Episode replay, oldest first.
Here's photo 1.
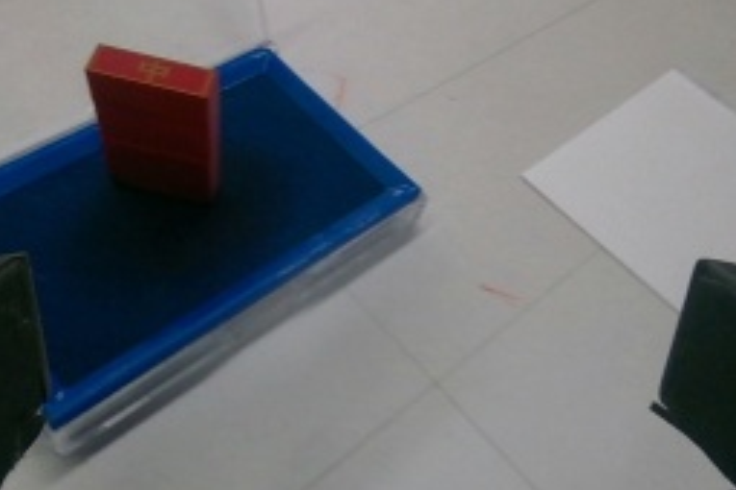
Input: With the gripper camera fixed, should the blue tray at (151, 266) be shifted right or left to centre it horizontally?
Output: right
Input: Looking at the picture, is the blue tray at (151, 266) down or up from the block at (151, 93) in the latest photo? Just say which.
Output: down
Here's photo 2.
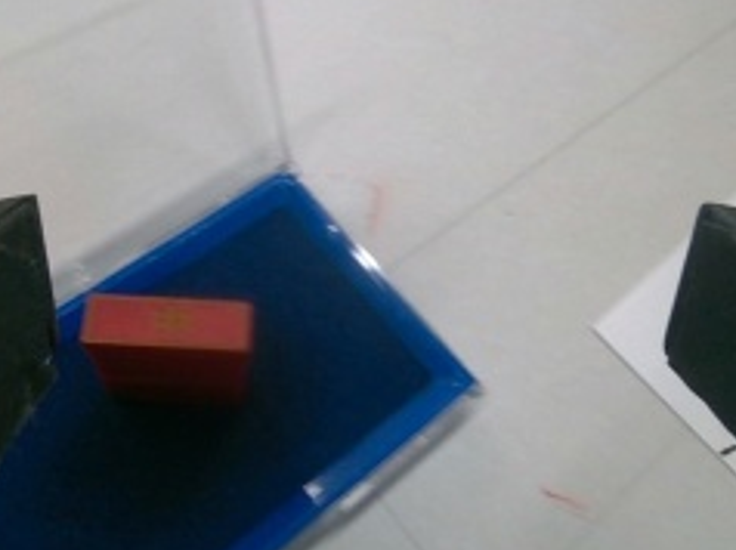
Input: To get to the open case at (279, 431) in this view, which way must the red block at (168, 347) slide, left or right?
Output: right
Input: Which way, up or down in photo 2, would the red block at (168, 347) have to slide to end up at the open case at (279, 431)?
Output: down
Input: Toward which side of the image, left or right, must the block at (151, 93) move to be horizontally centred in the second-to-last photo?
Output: right
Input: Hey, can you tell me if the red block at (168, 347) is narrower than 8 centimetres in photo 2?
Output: Yes
